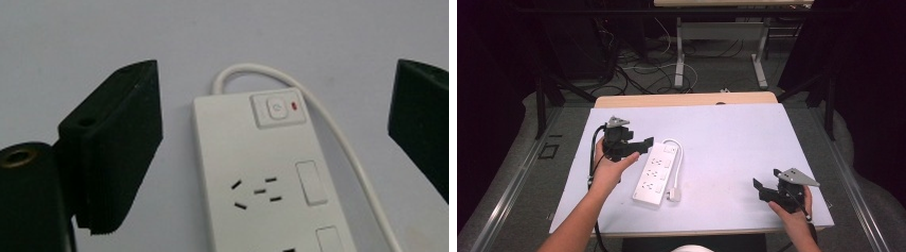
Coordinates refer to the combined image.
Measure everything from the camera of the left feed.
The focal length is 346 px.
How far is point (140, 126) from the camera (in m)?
0.09
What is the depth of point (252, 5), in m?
0.35
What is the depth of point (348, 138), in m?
0.28
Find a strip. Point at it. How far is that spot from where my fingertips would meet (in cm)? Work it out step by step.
Where the fingertips would meet: at (284, 85), depth ≈ 11.2 cm
Strip: at (267, 198), depth ≈ 21.7 cm
Forward = object depth - fingertip depth = 21.7 - 11.2 = 10.5 cm
Right of the fingertips ≈ -0.1 cm
Down from the fingertips ≈ 7.4 cm
Straight-line distance = sqrt(forward^2 + right^2 + down^2) = sqrt(10.5^2 + (-0.1)^2 + 7.4^2) = 12.8 cm
